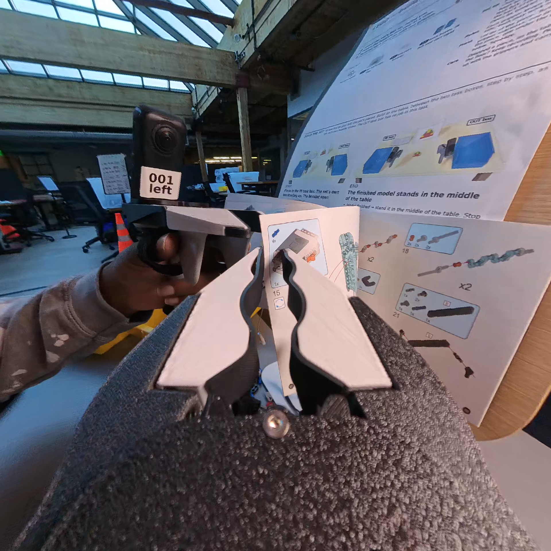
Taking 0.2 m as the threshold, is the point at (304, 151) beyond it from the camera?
yes
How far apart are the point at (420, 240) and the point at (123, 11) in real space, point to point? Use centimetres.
743.2 cm
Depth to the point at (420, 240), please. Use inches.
7.2 in
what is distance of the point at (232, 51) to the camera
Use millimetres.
4753 mm
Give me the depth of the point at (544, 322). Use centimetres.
12.9 cm
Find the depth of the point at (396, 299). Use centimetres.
19.2 cm
